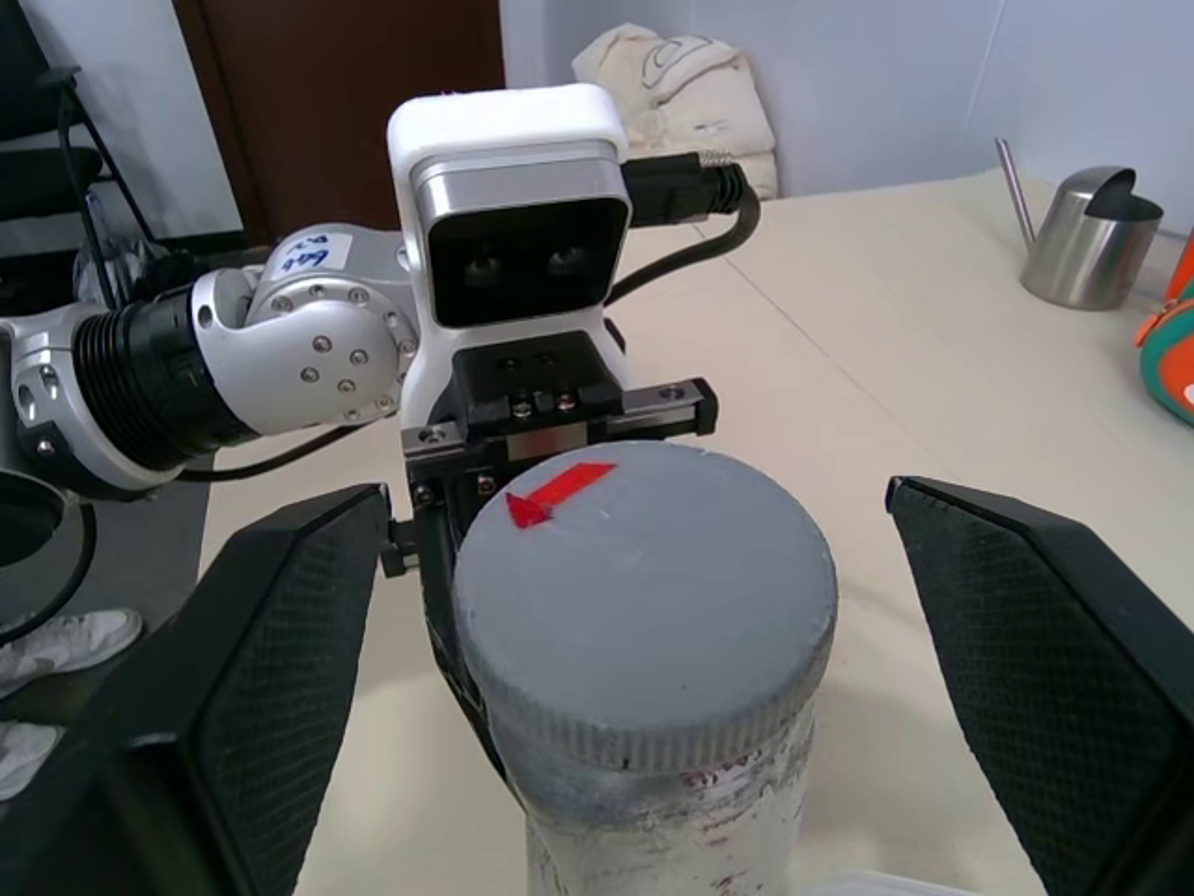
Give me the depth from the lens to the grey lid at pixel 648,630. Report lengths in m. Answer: Its depth is about 0.086 meters.
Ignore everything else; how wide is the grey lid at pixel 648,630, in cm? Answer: Probably around 4.6 centimeters.
